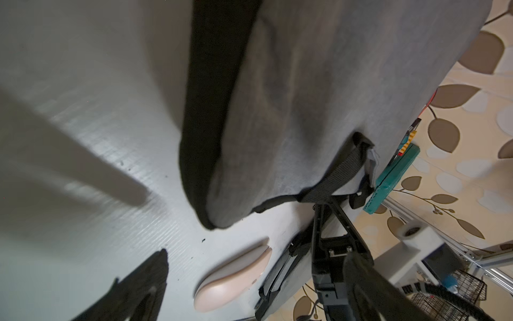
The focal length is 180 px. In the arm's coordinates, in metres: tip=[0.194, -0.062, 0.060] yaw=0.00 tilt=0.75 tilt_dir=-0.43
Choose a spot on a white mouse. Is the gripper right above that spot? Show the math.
White mouse: pixel (236, 276)
Where the gripper would land: (206, 194)
Error right in the picture ≈ 0.000 m
Error up in the picture ≈ -0.119 m
Picture right, in the arm's axes = (cos(yaw), sin(yaw)) = (cos(0.00), sin(0.00)) = (1.000, 0.000)
Picture up, in the arm's axes = (-sin(yaw), cos(yaw)) = (0.000, 1.000)
Move = error right * picture right + error up * picture up = 0.000 * (1.000, 0.000) + (-0.119) * (0.000, 1.000) = (0.000, -0.119) m
Target = tip + move = (0.194, -0.062) + (0.000, -0.119) = (0.194, -0.181) m
Distance to move = sqrt(0.000^2 + (-0.119)^2) = 0.119 m
Lined up (within 0.02 m)? 0.119 >= 0.02, so no
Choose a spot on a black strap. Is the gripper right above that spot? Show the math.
Black strap: pixel (346, 169)
Where the gripper would land: (206, 194)
Error right in the picture ≈ 0.100 m
Error up in the picture ≈ -0.005 m (measured parallel to the ground, though from here the point appears above the landing spot)
Picture right, in the arm's axes = (cos(yaw), sin(yaw)) = (cos(0.00), sin(0.00)) = (1.000, 0.000)
Picture up, in the arm's axes = (-sin(yaw), cos(yaw)) = (0.000, 1.000)
Move = error right * picture right + error up * picture up = 0.100 * (1.000, 0.000) + (-0.005) * (0.000, 1.000) = (0.100, -0.005) m
Target = tip + move = (0.194, -0.062) + (0.100, -0.005) = (0.294, -0.067) m
Distance to move = sqrt(0.100^2 + (-0.005)^2) = 0.100 m
Lined up (within 0.02 m)? 0.100 >= 0.02, so no
